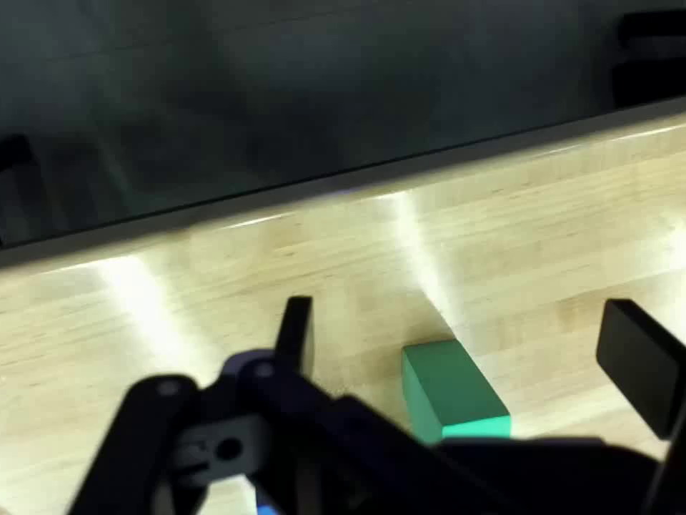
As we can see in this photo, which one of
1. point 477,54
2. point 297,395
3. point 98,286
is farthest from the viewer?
point 477,54

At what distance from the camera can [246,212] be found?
278 millimetres

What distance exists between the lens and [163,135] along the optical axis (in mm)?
1029

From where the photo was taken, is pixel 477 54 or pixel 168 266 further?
pixel 477 54

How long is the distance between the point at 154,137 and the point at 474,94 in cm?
65.3

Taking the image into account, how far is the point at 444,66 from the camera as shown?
106.2cm

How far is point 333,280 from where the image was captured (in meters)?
0.29

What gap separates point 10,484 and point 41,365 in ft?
0.27

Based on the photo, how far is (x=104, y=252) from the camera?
0.27 m

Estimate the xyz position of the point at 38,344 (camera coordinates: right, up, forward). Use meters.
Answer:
(-0.160, -0.046, 0.282)

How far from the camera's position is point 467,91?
108.7 cm

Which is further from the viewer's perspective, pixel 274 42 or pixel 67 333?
pixel 274 42

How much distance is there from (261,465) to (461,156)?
0.22 metres

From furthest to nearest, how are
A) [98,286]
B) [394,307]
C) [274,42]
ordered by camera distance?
[274,42] > [394,307] > [98,286]

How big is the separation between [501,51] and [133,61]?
721mm

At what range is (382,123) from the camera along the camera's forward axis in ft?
3.55

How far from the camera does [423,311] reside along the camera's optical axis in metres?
0.31

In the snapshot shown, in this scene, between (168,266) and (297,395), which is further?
(168,266)

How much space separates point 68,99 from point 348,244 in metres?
0.90

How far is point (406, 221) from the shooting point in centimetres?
29.0

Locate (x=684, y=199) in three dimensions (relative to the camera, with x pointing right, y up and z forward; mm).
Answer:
(209, 35, 314)

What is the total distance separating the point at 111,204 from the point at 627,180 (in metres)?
0.99

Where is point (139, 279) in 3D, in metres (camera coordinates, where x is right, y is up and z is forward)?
(-0.106, -0.011, 0.278)
